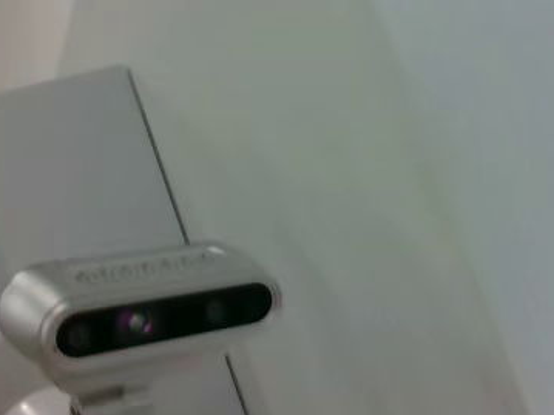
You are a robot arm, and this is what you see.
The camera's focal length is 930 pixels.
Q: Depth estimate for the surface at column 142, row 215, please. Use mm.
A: Approximately 2299 millimetres.
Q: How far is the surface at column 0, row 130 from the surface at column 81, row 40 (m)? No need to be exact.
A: Best guess: 0.50 metres.
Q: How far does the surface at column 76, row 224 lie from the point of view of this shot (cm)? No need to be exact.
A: Somewhere near 228 centimetres.
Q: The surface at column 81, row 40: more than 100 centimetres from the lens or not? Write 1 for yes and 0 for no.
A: 1
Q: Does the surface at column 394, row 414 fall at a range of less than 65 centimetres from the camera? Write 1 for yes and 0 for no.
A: 0
